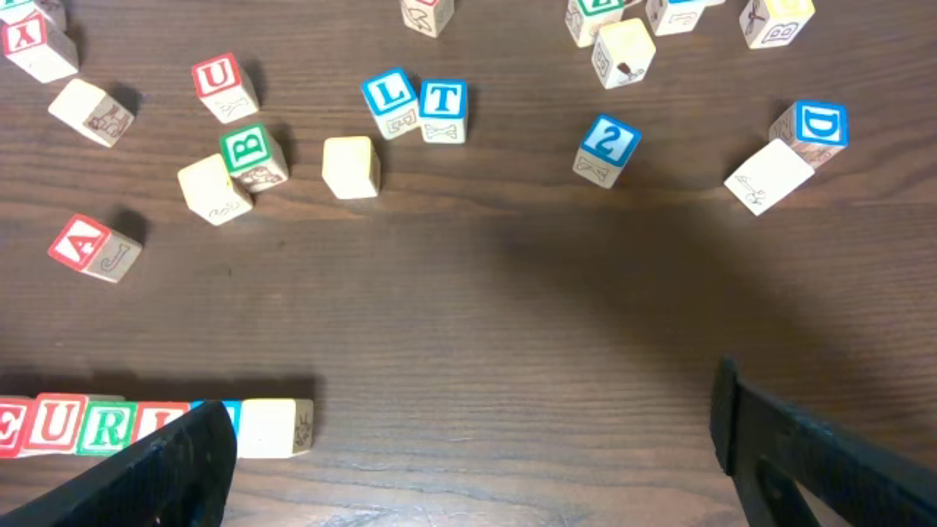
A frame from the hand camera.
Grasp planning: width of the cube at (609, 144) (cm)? Approx. 2.9 cm.
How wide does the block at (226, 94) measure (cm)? Approx. 3.5 cm.
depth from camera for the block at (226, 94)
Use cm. Approx. 32.4 cm.
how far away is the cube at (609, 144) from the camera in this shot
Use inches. Approx. 11.6 in.
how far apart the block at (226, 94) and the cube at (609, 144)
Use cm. Approx. 25.9 cm.
